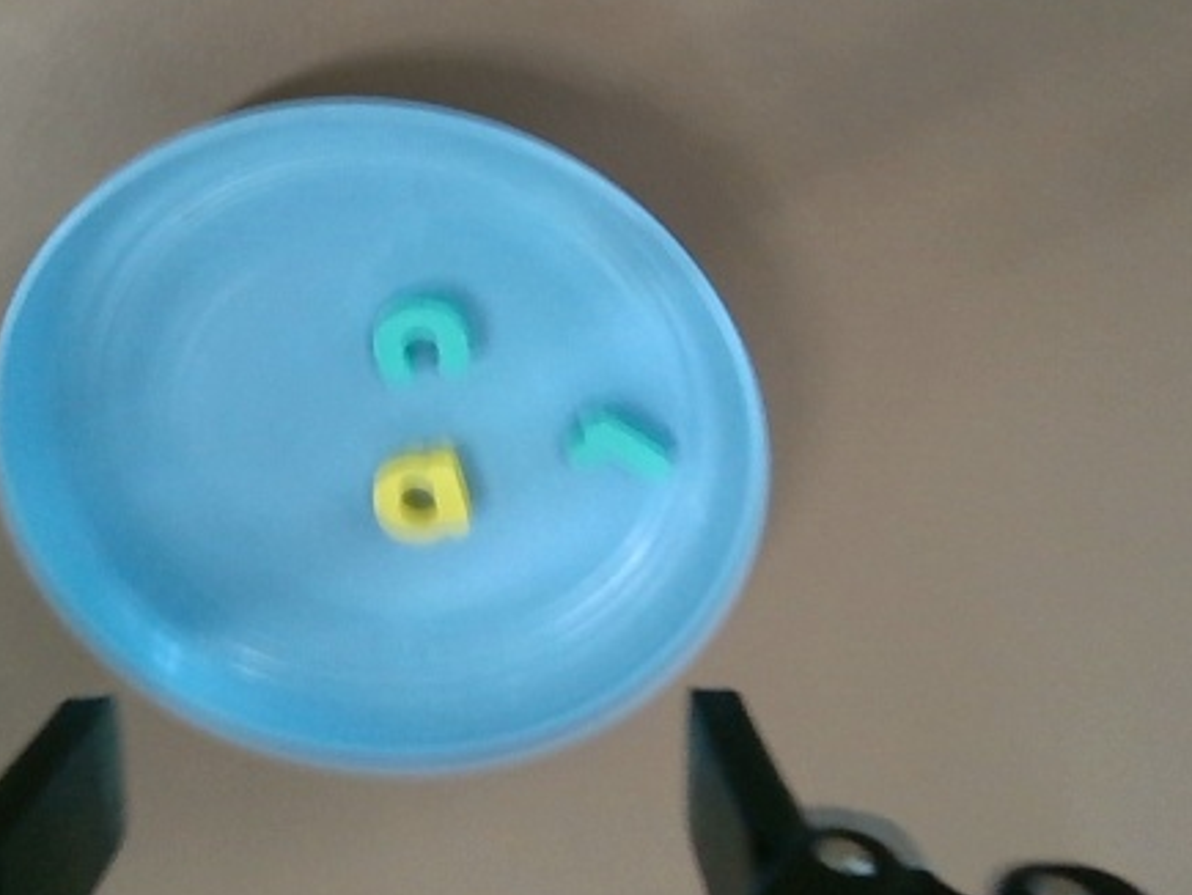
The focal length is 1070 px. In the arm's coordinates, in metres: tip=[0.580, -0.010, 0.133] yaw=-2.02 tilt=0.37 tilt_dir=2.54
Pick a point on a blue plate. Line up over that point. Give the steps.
Blue plate: pixel (141, 481)
Spot straight below the gripper: (462, 354)
Gap right in the picture ≈ -0.090 m
Gap up in the picture ≈ -0.039 m
Picture right, in the arm's axes = (cos(yaw), sin(yaw)) = (cos(-2.02), sin(-2.02)) = (-0.434, -0.901)
Picture up, in the arm's axes = (-sin(yaw), cos(yaw)) = (0.901, -0.434)
Move = gap right × picture right + gap up × picture up = -0.090 × (-0.434, -0.901) + (-0.039) × (0.901, -0.434) = (0.004, 0.098) m
New position = tip + move = (0.580, -0.010) + (0.004, 0.098) = (0.584, 0.088) m
Distance to move = √(0.004² + 0.098²) = 0.098 m
Already lined up (within 0.02 m)? 0.098 ≥ 0.02, so no
